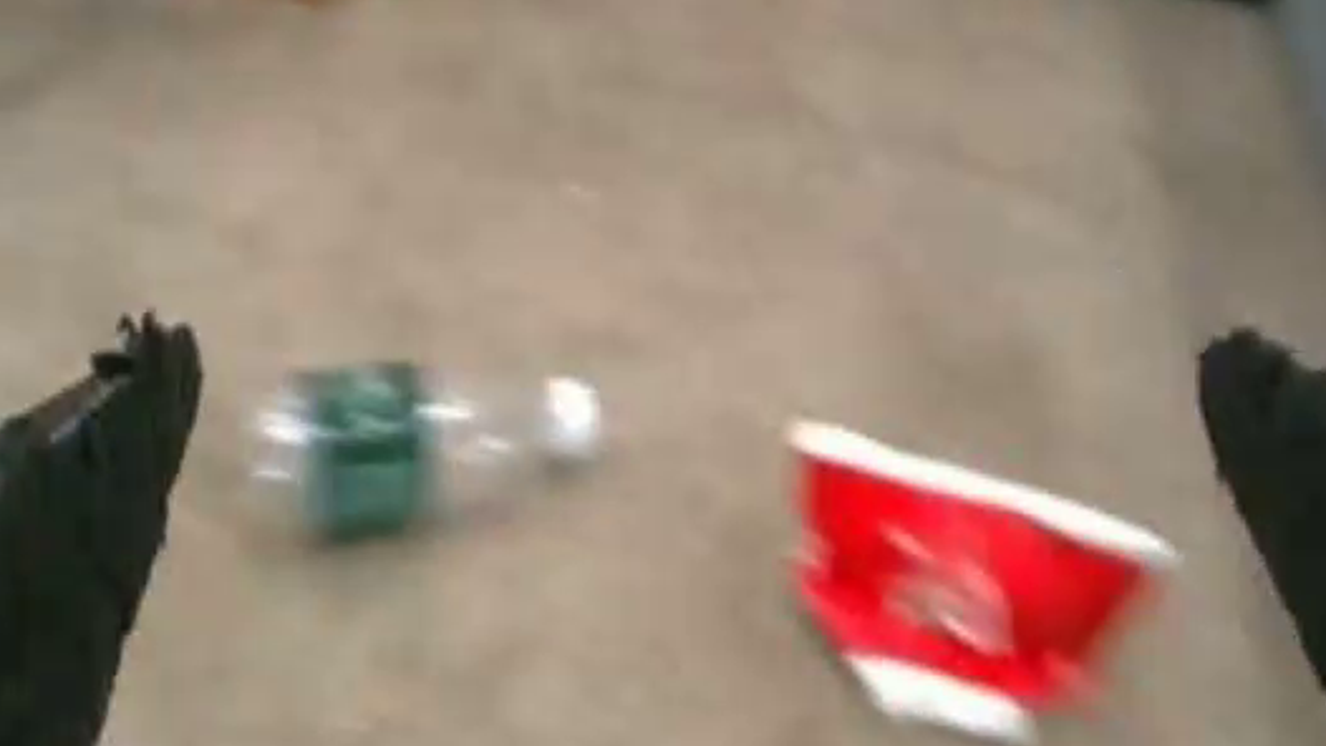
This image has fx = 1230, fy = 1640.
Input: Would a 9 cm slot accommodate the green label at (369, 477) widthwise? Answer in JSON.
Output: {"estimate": true}
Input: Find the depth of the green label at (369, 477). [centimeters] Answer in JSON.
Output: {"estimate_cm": 58.9}
